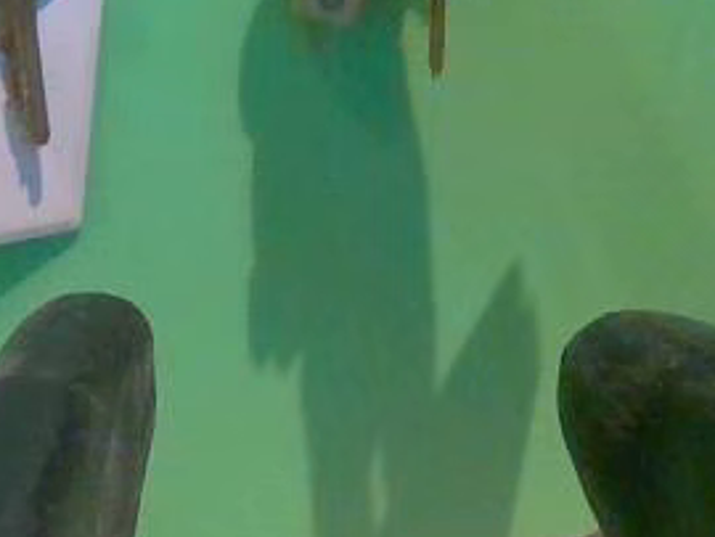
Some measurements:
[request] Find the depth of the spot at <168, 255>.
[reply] about 27.4 centimetres
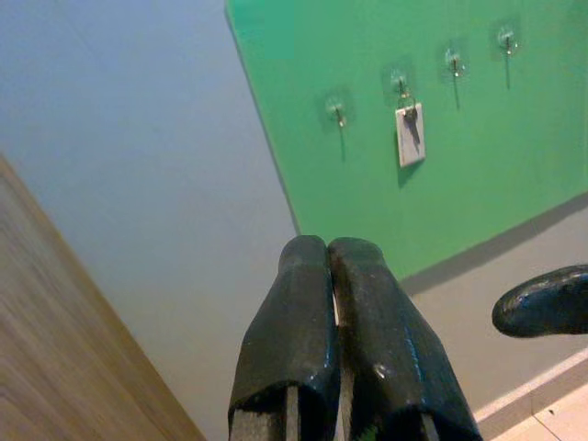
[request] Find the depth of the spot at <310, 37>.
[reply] about 45.4 centimetres
